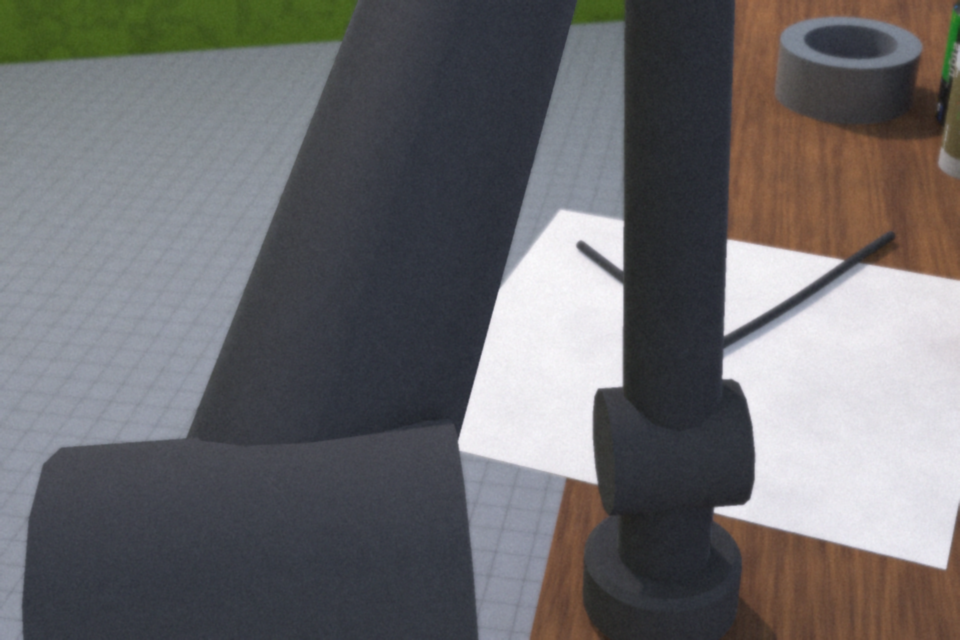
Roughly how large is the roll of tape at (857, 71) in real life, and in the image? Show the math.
Actual size ~ 11.0 cm
Endpoints: (778, 62), (916, 78)
Size in the image = sqrt((916 - 778)**2 + (78 - 62)**2) = 139 px
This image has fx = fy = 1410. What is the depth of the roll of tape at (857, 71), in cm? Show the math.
Distance from the camera = focal length * actual size / size in the image = 1410 * 11.0 / 139 = 111.6 cm
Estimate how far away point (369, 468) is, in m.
0.204
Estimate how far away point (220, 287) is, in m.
2.532
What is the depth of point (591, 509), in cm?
73.9
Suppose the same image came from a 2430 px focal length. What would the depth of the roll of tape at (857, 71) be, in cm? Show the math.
Distance from the camera = focal length * actual size / size in the image = 2430 * 11.0 / 139 = 192.3 cm
